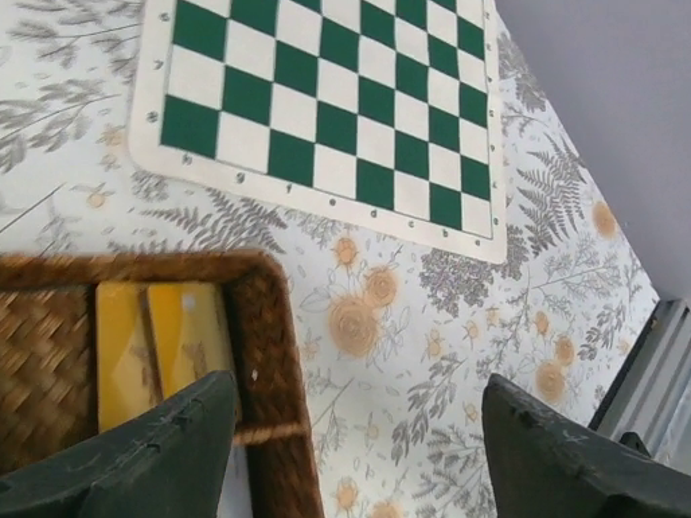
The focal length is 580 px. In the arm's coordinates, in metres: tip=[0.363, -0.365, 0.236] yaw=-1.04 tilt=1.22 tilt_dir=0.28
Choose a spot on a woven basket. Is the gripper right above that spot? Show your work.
Woven basket: at (14, 304)
Spot straight below the gripper: (136, 430)
Gap right in the image ≈ -0.069 m
Gap up in the image ≈ 0.062 m
Image right, in the arm's axes = (cos(yaw), sin(yaw)) = (cos(-1.04), sin(-1.04)) = (0.506, -0.862)
Image up, in the arm's axes = (-sin(yaw), cos(yaw)) = (0.862, 0.506)
Move = gap right * image right + gap up * image up = -0.069 * (0.506, -0.862) + 0.062 * (0.862, 0.506) = (0.019, 0.091) m
New position = tip + move = (0.363, -0.365) + (0.019, 0.091) = (0.382, -0.274) m
Length of the move = sqrt(0.019^2 + 0.091^2) = 0.093 m
Lined up (within 0.02 m)? 0.093 >= 0.02, so no
